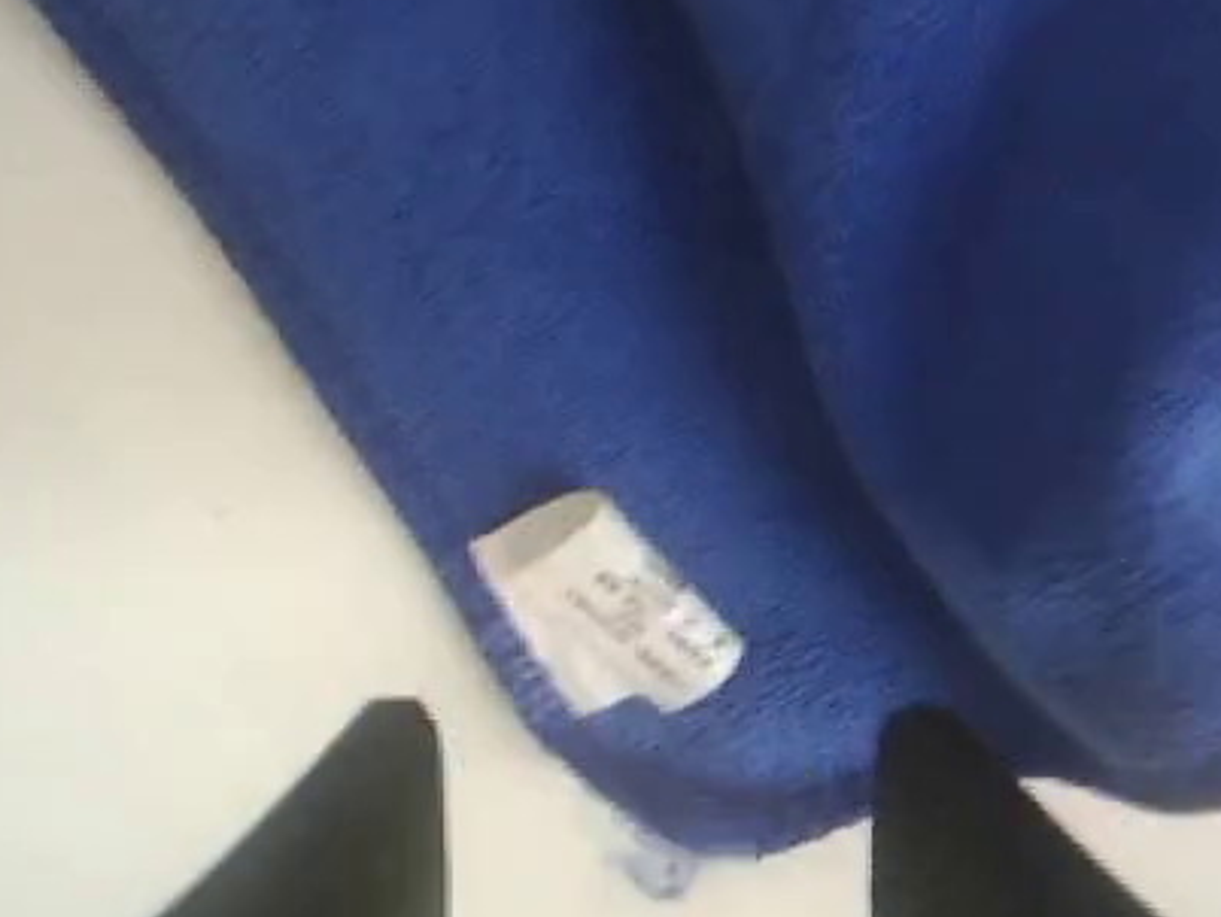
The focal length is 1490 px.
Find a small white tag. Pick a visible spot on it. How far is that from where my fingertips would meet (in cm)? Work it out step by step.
Where the fingertips would meet: pixel (648, 823), depth ≈ 12.0 cm
Small white tag: pixel (605, 617), depth ≈ 16.4 cm
Forward = object depth − fingertip depth = 16.4 − 12.0 = 4.4 cm
Right of the fingertips ≈ -0.5 cm
Down from the fingertips ≈ -1.1 cm
Distance = √(forward² + right² + down²) = √(4.4² + (-0.5)² + (-1.1)²) = 4.6 cm
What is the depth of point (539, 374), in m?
0.157
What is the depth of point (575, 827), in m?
0.189
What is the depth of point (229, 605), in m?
0.174
